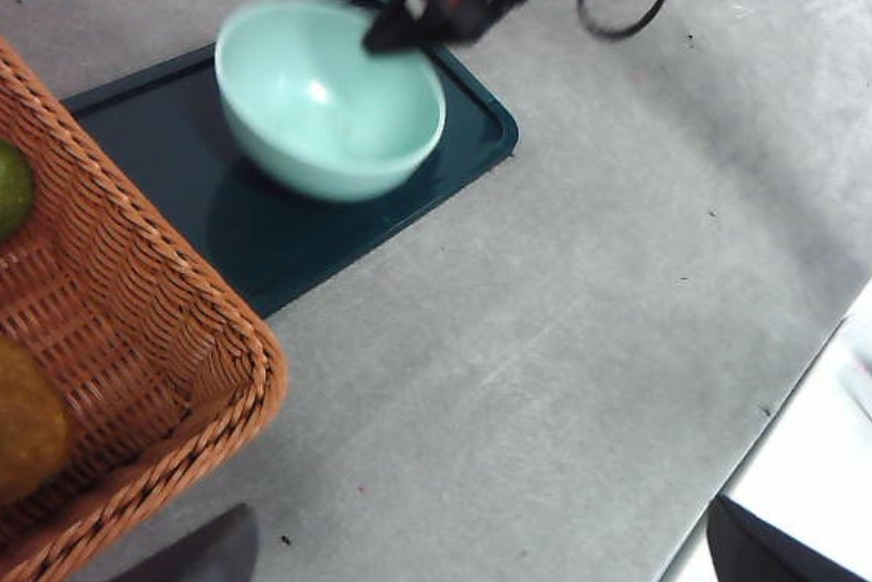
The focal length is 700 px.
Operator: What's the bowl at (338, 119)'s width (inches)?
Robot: Around 4.8 in across.
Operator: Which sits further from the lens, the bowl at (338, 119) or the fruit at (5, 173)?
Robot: It's the bowl.
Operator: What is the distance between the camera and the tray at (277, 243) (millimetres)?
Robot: I'd estimate 399 mm.
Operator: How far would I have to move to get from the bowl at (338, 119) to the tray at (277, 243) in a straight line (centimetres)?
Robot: Around 9.7 cm.
